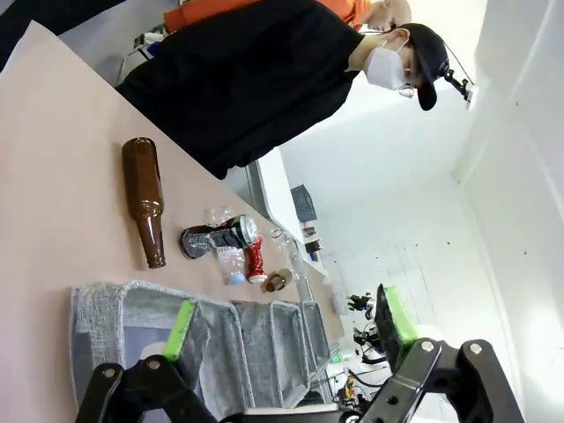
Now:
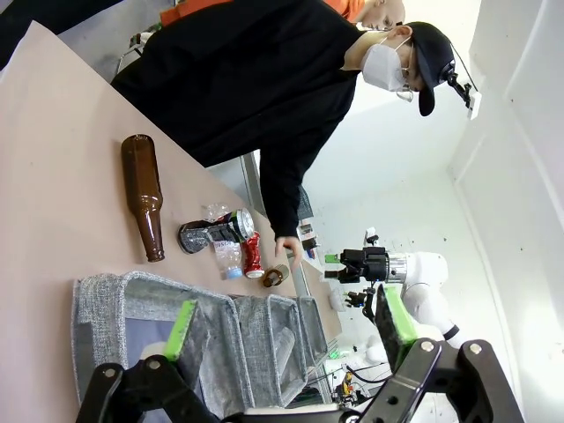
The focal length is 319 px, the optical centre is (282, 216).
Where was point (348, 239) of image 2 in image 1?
[351, 242]
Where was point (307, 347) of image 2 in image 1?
[309, 352]
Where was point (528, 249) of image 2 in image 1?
[531, 254]
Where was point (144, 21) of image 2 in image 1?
[147, 22]
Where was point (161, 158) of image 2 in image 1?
[163, 161]
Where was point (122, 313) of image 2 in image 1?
[121, 324]
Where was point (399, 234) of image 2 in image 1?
[402, 237]
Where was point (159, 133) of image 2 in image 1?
[161, 136]
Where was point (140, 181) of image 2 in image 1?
[141, 186]
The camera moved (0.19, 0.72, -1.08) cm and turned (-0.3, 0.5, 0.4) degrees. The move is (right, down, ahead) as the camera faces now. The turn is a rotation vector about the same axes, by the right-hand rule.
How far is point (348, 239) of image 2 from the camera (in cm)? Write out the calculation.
Match in image 1: (351, 242)
Lens distortion: small
Without the rotation = (351, 242) rotated by (0.3, -0.5, -0.4) degrees = (348, 240)
Parallax in y = 240 − 239 = 1 px, too small to triangulate
Depth ≈ 393.4 cm
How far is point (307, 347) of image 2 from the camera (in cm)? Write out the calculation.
Match in image 1: (309, 352)
Lens distortion: too large to triangulate
Depth ≈ 85.8 cm
